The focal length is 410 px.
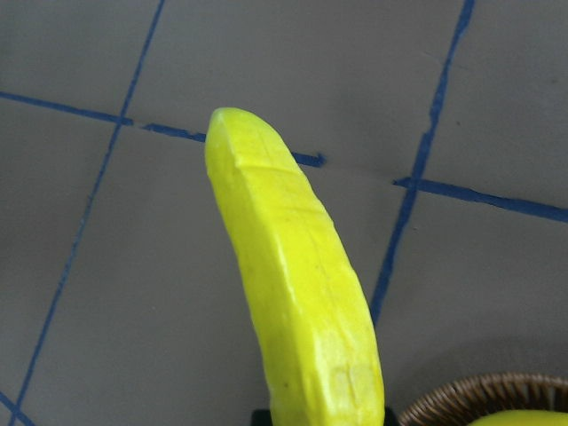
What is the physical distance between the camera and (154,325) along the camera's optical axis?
45.2cm

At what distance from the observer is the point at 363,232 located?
1.196 ft

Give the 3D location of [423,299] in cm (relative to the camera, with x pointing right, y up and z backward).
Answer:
(11.1, -7.1, -33.0)

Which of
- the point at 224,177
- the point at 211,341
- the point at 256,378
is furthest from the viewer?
the point at 211,341

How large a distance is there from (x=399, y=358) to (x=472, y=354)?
0.054 m

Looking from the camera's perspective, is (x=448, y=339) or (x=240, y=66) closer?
(x=448, y=339)

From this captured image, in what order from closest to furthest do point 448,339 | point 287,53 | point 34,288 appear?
point 448,339 → point 287,53 → point 34,288

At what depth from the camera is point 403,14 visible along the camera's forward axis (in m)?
0.390

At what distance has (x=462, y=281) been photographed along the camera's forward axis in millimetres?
320

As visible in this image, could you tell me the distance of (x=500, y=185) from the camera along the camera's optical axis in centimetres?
32.1

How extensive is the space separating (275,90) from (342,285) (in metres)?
0.347

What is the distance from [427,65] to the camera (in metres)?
0.369

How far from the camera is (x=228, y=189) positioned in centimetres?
16.1

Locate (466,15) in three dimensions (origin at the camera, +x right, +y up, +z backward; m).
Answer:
(0.160, 0.173, -0.362)

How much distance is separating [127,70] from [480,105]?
1.492 ft

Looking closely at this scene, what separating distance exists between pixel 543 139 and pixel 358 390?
0.286 meters

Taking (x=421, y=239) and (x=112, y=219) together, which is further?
(x=112, y=219)

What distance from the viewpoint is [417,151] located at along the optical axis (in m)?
0.357

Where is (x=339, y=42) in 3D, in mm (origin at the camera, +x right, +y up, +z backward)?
(55, 172, -417)

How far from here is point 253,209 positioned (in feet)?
0.482

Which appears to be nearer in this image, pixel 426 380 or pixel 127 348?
pixel 426 380

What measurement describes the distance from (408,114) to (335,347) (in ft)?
0.966

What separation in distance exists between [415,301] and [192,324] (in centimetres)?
23.0
